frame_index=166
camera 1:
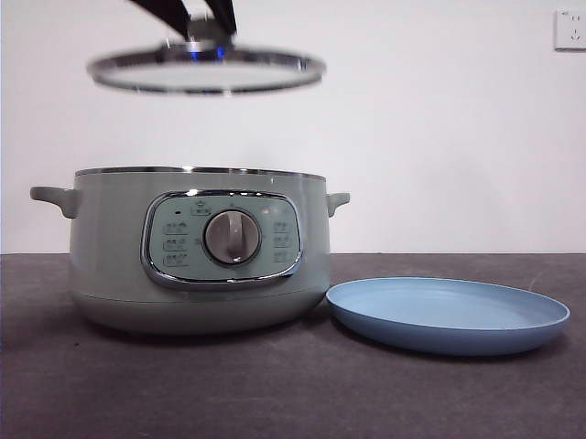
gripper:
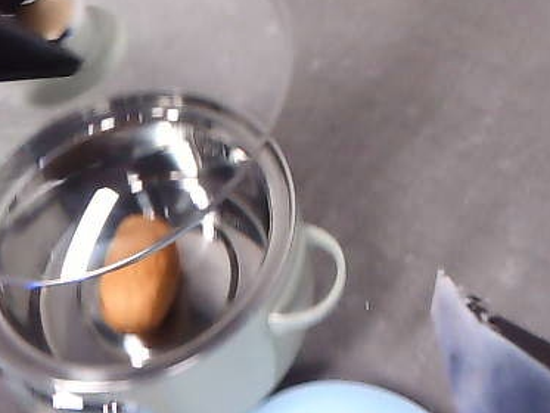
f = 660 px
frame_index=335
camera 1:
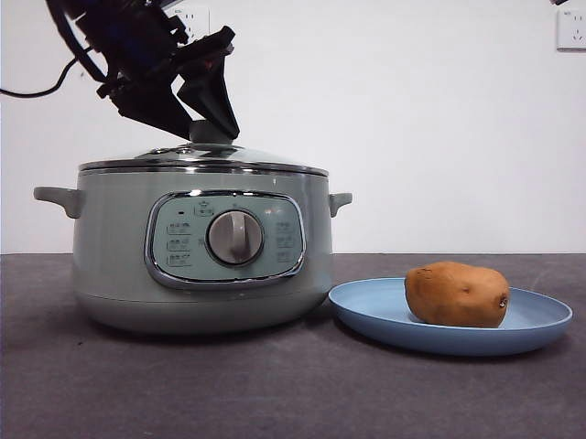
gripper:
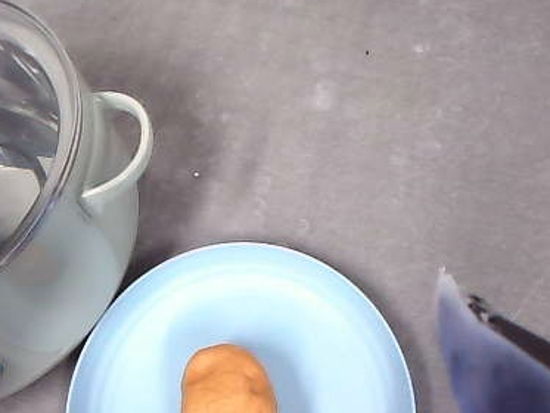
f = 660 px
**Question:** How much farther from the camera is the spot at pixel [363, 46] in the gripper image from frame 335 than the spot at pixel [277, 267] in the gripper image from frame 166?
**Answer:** 11.1 centimetres

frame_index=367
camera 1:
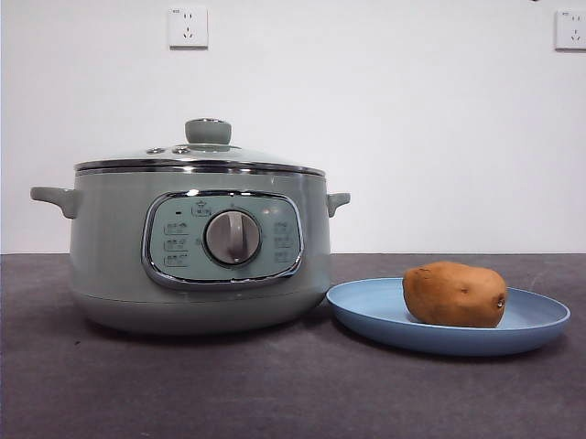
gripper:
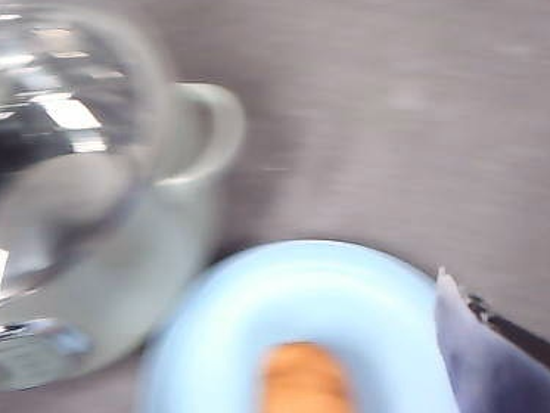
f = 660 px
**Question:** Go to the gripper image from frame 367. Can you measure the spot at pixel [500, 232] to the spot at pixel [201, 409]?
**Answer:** 22.1 centimetres

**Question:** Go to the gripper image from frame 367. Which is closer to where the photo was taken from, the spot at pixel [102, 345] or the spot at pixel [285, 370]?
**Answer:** the spot at pixel [285, 370]

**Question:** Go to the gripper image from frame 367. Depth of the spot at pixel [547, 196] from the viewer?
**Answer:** 45.4 centimetres

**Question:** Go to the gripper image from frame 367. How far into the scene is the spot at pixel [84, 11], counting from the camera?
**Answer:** 41.2 centimetres

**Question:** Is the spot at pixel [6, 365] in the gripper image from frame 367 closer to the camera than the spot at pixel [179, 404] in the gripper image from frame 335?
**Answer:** yes

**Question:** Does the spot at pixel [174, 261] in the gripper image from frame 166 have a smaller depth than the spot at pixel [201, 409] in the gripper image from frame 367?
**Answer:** no

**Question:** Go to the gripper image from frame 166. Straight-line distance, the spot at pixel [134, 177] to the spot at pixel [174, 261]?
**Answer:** 8.7 centimetres

